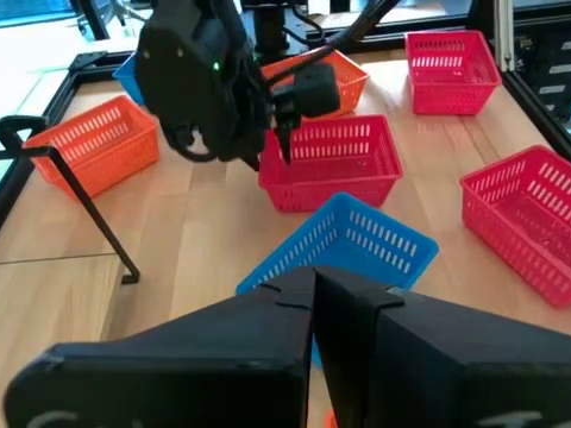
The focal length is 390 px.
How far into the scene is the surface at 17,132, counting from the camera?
0.609 m
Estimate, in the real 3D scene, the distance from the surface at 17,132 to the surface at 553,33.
1.005 m
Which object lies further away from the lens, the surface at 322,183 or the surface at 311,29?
the surface at 311,29
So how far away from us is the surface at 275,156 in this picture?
0.503 m
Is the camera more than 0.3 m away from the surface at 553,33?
yep
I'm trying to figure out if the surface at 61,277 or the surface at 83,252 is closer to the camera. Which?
the surface at 61,277
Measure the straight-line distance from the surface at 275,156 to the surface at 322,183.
0.100 m
